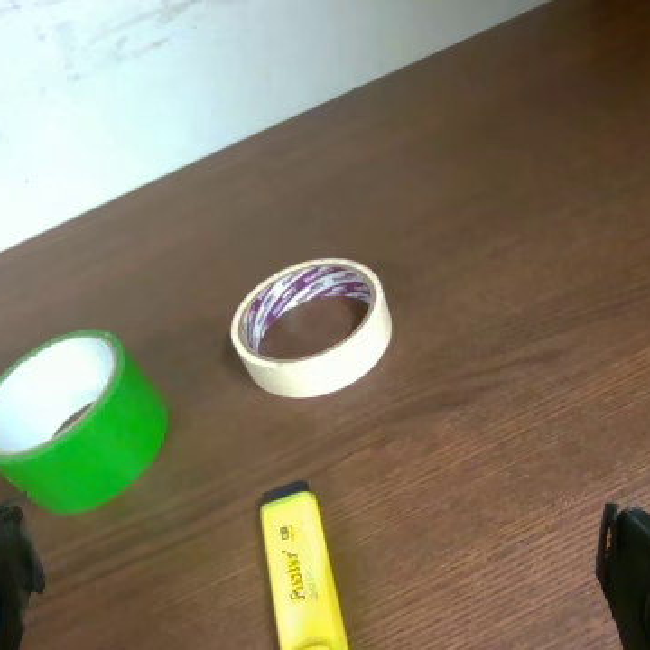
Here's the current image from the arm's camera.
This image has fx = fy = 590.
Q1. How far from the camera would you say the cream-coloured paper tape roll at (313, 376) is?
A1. The camera is 0.310 m from the cream-coloured paper tape roll at (313, 376).

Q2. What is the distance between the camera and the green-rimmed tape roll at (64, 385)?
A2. Its depth is about 0.355 m.

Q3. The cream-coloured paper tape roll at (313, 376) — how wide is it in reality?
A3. Approximately 0.084 m.

